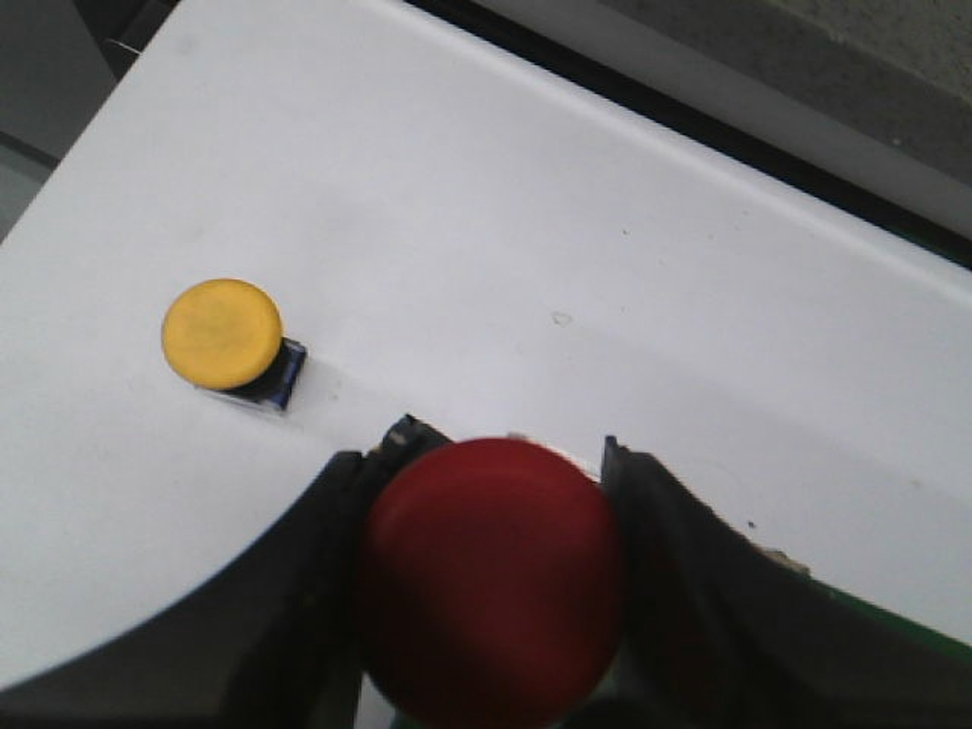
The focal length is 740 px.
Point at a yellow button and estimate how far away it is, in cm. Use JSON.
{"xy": [220, 327], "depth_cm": 24.6}
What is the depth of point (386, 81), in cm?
36.4
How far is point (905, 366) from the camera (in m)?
0.36
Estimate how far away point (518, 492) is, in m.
0.10
